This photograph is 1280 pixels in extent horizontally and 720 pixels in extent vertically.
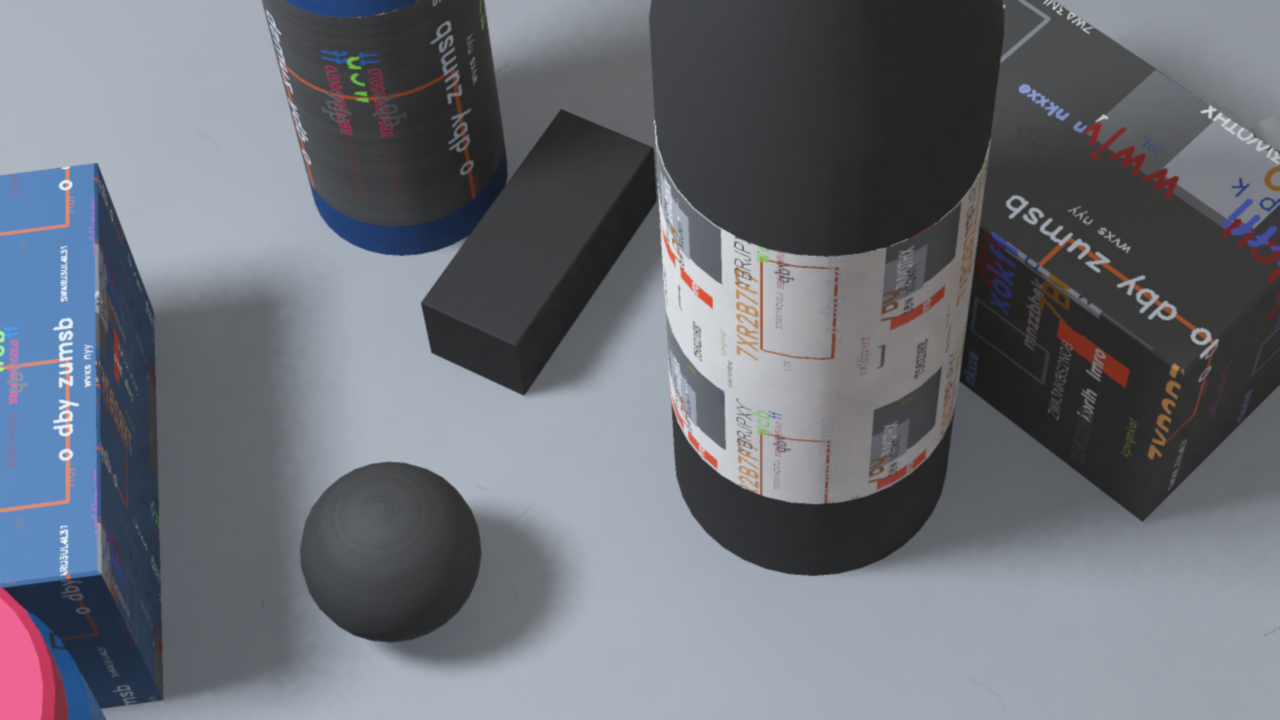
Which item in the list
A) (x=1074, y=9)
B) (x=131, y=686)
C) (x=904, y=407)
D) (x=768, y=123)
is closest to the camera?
(x=768, y=123)

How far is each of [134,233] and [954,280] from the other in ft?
0.914

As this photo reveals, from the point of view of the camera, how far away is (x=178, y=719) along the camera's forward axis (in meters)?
0.636

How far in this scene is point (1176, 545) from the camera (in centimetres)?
65.2

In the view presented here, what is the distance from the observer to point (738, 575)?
0.653 meters

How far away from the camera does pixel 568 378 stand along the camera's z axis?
0.689 meters

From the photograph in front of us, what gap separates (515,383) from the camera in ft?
2.238

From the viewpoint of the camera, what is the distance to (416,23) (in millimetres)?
633

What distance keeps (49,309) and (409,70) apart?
0.374 feet

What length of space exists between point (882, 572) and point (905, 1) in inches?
8.46

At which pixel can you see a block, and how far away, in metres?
(540, 251), 0.680 metres

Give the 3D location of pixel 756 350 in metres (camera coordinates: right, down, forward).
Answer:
(0.027, -0.002, 0.563)

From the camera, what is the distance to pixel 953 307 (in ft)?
1.874

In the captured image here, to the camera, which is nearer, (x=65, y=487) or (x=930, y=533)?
(x=65, y=487)

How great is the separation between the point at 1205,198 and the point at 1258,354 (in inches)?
1.85

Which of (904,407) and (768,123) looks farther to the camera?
(904,407)

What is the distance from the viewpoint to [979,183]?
540 mm

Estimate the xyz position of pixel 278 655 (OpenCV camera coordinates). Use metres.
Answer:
(-0.097, 0.079, 0.645)
